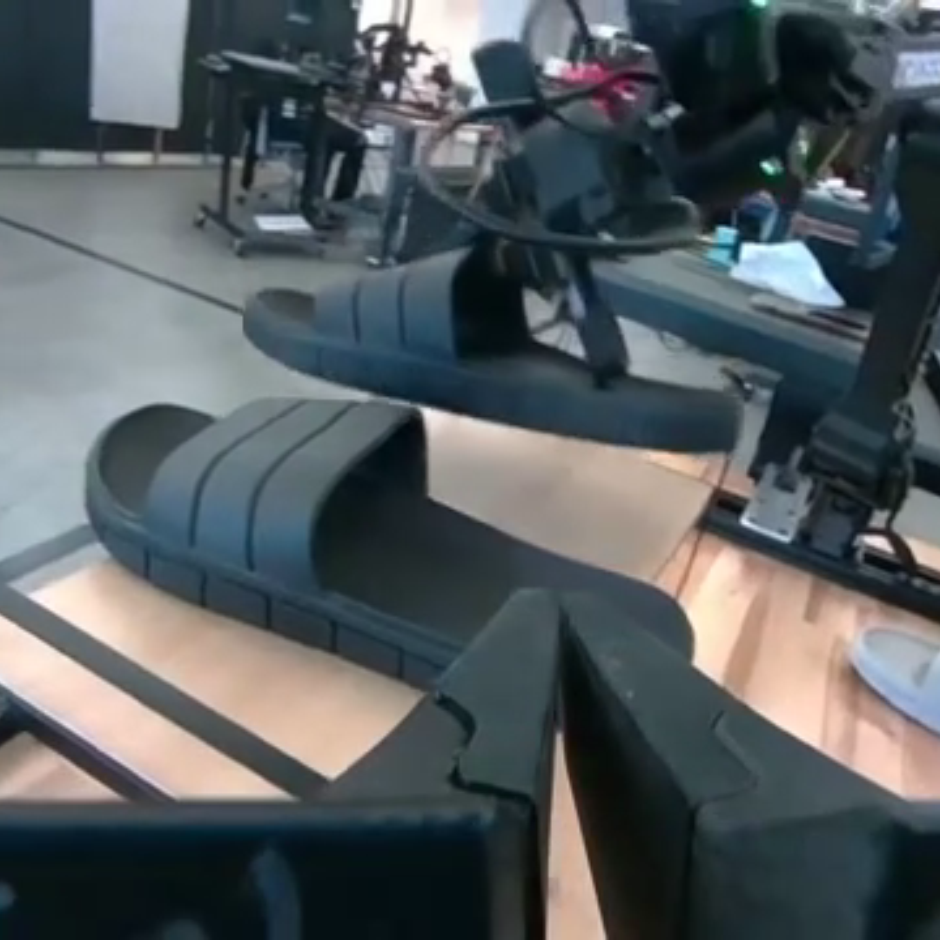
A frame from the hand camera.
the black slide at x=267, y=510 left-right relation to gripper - left
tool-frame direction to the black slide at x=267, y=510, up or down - down
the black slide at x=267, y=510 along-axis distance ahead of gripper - 20.0 centimeters
